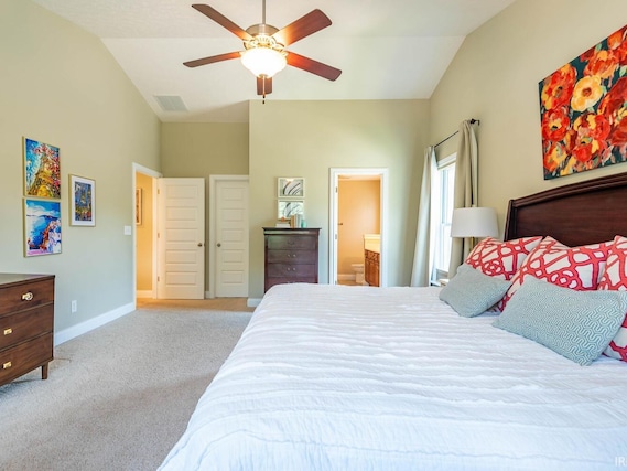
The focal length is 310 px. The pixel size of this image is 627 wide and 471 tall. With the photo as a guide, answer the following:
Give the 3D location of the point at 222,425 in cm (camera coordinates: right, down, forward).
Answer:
(-22, 44, 72)

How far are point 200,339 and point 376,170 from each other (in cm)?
319

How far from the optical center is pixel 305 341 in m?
1.18

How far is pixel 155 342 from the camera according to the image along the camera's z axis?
3092 millimetres

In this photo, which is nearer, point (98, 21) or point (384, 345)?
point (384, 345)

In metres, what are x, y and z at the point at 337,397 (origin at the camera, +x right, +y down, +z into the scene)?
(0.06, 0.42, 0.81)

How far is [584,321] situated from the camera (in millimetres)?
1182

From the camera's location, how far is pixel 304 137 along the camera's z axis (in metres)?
4.53

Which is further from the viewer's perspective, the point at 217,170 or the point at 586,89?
the point at 217,170

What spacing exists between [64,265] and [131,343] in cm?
108

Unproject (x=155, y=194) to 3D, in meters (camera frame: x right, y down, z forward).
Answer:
(-2.61, -0.67, 5.01)

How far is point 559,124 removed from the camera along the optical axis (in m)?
2.13

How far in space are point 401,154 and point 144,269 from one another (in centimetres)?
456

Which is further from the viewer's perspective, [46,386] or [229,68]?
[229,68]

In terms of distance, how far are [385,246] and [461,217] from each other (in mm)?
1864

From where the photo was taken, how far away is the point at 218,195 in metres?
5.18

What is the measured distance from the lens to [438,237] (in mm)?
4172

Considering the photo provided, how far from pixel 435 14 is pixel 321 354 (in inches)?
138

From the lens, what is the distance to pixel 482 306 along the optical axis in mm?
1712

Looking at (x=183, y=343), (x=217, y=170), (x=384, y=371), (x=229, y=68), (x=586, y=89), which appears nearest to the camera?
(x=384, y=371)

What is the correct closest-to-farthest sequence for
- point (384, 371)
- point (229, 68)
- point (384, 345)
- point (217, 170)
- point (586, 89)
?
point (384, 371) < point (384, 345) < point (586, 89) < point (229, 68) < point (217, 170)

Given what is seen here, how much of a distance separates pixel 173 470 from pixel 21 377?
102 inches

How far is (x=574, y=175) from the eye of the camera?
6.72 feet
